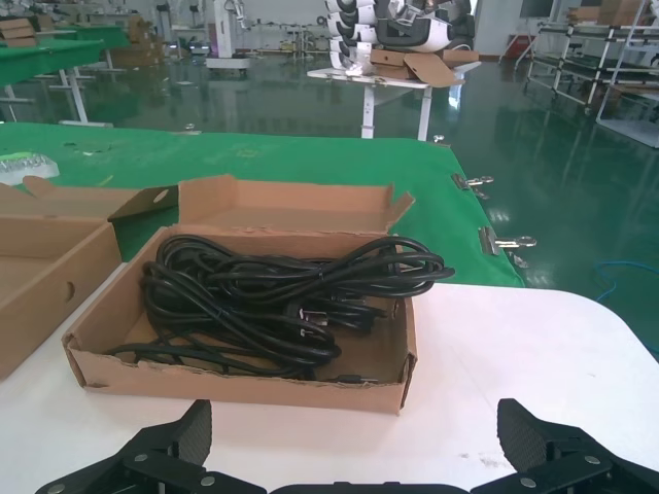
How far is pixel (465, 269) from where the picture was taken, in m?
0.472 metres, roughly.
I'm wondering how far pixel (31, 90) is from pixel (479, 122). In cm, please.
approx 451.7 centimetres
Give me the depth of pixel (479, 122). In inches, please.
That's 137.5 inches.
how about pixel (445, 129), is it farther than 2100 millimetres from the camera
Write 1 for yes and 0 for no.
1
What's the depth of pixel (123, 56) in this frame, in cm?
510.6 centimetres from the camera.
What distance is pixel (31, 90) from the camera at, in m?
About 4.176 metres.
